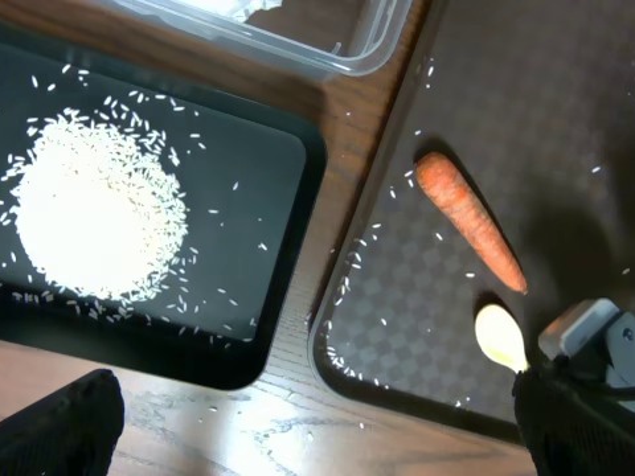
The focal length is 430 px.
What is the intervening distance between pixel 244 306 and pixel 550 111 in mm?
266

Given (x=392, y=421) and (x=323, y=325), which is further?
(x=392, y=421)

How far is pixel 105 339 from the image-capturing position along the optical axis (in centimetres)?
30.3

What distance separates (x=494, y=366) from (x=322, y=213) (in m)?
0.188

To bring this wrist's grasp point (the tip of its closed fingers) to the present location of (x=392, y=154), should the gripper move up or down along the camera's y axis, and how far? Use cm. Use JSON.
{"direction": "up", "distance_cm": 9.3}

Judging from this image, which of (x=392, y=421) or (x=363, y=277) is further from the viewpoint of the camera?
(x=392, y=421)

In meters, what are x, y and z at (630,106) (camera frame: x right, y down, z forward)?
(0.232, -0.097, 0.316)

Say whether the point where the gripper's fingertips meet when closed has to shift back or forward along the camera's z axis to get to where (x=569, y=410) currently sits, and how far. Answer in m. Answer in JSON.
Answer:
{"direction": "back", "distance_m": 0.022}

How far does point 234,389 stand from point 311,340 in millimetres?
65

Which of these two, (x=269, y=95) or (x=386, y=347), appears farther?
(x=386, y=347)

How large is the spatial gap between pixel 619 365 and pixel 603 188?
159 mm

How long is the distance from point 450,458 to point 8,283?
37.0cm

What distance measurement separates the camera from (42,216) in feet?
0.955

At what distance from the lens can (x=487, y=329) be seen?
0.336 metres

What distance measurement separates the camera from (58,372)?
1.039 ft

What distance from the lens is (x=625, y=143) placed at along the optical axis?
321 millimetres

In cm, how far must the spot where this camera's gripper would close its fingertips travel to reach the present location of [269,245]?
22.0

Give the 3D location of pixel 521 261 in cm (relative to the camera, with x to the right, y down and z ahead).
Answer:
(15.7, 1.8, 33.1)

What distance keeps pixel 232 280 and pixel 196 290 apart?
2.7 centimetres

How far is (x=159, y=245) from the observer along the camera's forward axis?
0.991 ft

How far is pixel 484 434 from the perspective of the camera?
35.7 centimetres

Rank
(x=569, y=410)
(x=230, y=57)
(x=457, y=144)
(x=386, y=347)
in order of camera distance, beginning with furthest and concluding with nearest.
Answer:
(x=386, y=347), (x=457, y=144), (x=230, y=57), (x=569, y=410)

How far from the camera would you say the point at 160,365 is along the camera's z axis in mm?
296

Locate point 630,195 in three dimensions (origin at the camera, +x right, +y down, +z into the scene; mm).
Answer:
(241, -33, 329)

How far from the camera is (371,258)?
1.045 feet

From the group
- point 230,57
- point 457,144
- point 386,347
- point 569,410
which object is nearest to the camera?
point 569,410

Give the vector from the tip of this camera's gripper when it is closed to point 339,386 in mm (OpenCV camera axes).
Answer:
(18, 83, 240)
